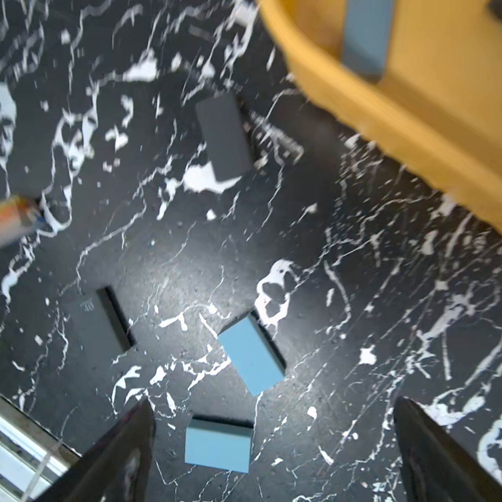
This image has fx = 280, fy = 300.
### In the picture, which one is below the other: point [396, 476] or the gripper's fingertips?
Point [396, 476] appears below the gripper's fingertips in the picture.

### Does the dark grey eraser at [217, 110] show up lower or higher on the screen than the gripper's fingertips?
In the photo, the dark grey eraser at [217, 110] appears higher than the gripper's fingertips.

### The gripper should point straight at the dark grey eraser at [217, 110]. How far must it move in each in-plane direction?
Needs 4 centimetres to the left and 8 centimetres up to point at the dark grey eraser at [217, 110].

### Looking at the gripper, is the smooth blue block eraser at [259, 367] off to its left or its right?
Left, as far as I can tell.

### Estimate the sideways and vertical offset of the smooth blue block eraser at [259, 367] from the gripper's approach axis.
The in-plane displacement from the gripper axis to the smooth blue block eraser at [259, 367] amounts to 1 centimetre to the left and 5 centimetres down.

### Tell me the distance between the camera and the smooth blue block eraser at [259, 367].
I'd estimate 18 centimetres.

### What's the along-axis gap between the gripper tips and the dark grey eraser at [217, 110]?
Still 12 centimetres.

